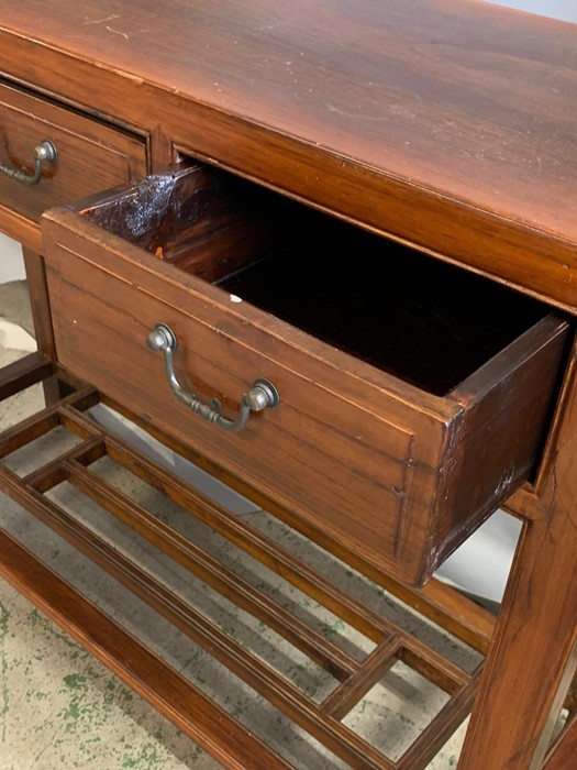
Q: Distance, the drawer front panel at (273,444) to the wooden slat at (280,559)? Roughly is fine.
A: approximately 56cm
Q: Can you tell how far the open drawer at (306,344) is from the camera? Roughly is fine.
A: approximately 102cm
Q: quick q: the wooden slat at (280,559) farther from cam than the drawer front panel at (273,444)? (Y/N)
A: Y
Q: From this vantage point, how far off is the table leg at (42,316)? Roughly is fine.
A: approximately 183cm
